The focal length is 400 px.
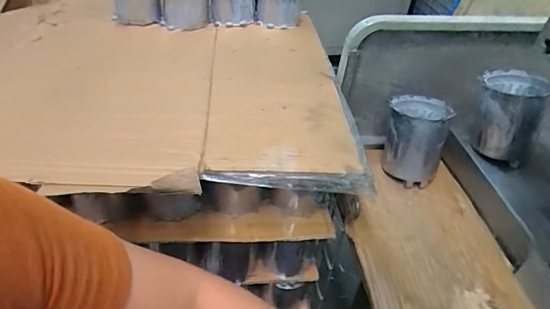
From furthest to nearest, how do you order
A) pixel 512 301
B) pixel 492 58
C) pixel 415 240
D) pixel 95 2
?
pixel 95 2, pixel 492 58, pixel 415 240, pixel 512 301

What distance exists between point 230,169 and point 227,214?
5.29 inches

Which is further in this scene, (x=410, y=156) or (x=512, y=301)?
(x=410, y=156)

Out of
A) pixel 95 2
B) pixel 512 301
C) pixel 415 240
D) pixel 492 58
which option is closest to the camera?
pixel 512 301

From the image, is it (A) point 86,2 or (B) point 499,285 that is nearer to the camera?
(B) point 499,285

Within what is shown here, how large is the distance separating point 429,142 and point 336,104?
0.489 ft

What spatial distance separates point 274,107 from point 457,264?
331 millimetres

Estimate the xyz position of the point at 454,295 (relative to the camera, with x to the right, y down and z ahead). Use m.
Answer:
(0.226, 0.177, 0.531)

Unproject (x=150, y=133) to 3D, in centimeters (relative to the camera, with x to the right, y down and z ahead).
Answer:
(-16.8, -2.9, 53.6)

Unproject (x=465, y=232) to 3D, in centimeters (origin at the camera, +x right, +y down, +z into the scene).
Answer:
(27.7, 11.3, 60.7)

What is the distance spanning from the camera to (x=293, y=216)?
62.7cm

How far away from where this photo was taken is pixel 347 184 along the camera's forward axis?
19.93 inches

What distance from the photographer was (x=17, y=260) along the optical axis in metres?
0.220

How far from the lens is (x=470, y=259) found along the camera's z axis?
571 mm

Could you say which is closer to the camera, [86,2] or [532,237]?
[532,237]

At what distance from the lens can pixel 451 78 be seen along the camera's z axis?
2.272 ft

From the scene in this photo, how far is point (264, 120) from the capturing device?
22.86 inches

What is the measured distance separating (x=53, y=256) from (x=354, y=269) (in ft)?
4.214

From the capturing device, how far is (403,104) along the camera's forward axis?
2.211ft

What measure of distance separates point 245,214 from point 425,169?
0.938ft

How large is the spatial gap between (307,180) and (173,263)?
7.74 inches

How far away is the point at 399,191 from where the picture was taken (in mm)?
661

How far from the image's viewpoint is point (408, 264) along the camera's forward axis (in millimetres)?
564
